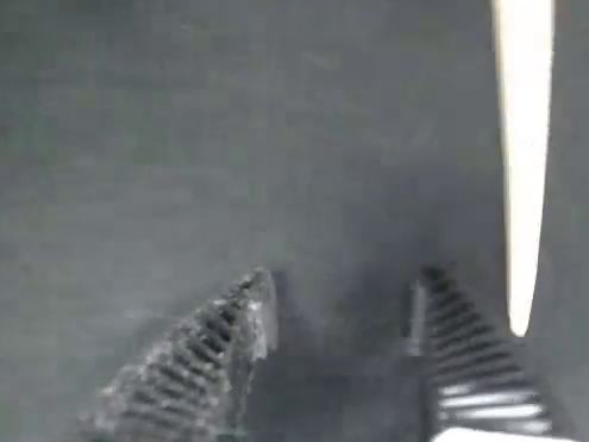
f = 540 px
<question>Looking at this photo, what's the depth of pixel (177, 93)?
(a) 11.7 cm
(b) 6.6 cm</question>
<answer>(a)</answer>
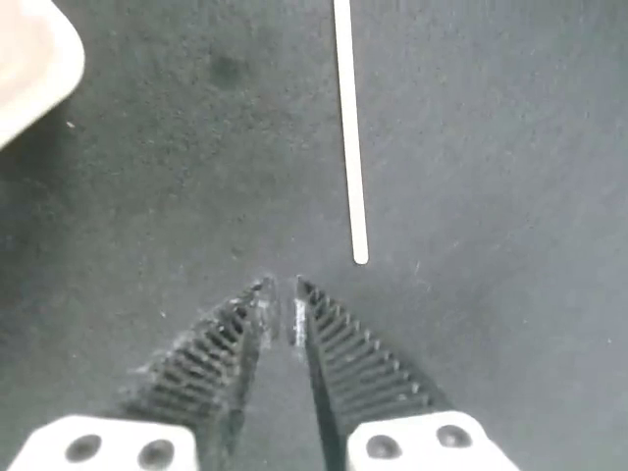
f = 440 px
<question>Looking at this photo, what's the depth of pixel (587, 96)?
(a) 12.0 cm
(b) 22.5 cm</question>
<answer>(b)</answer>
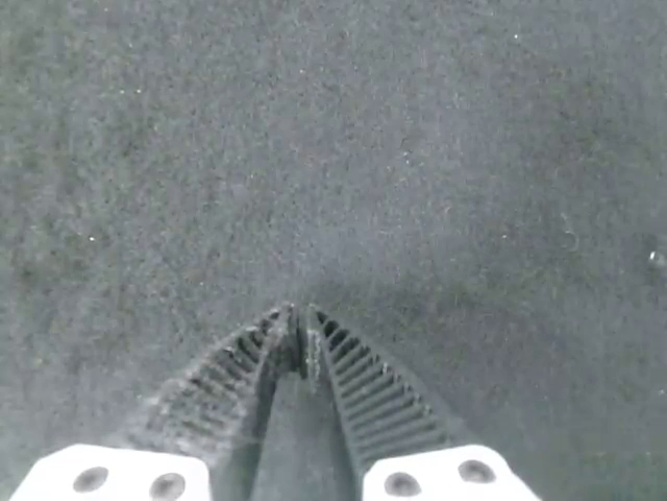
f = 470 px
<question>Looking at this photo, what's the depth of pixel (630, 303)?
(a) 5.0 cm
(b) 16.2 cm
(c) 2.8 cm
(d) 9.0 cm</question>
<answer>(b)</answer>
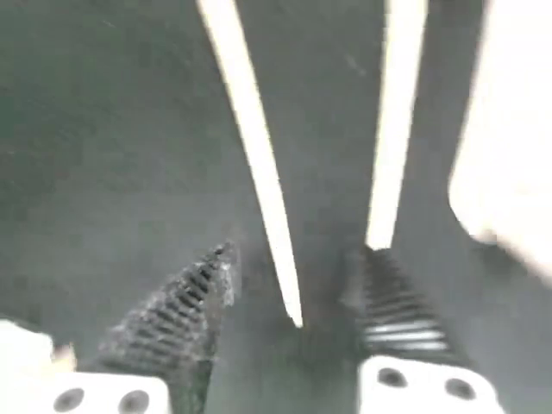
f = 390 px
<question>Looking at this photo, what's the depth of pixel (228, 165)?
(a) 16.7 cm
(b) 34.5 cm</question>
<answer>(a)</answer>
